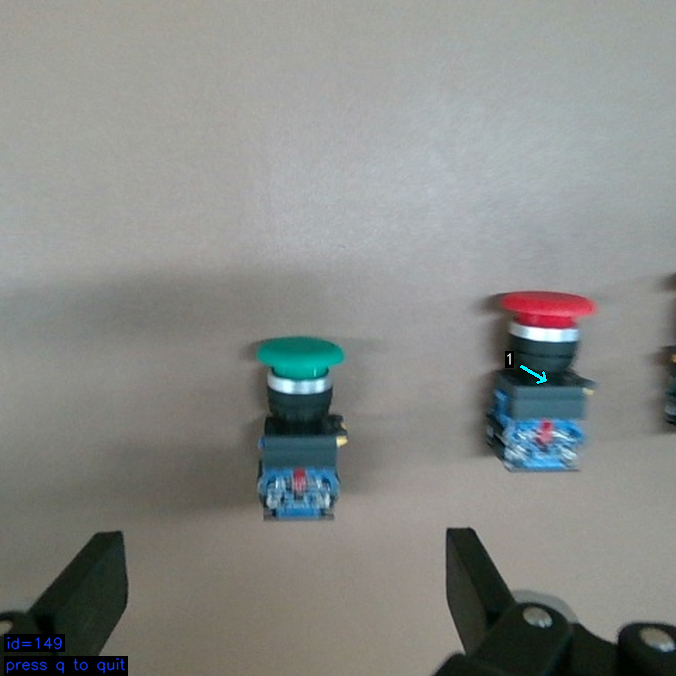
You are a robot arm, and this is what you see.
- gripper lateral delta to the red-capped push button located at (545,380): 109 mm to the right
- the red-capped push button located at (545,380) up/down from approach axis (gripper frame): 33 mm up
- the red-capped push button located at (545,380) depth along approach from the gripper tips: 75 mm
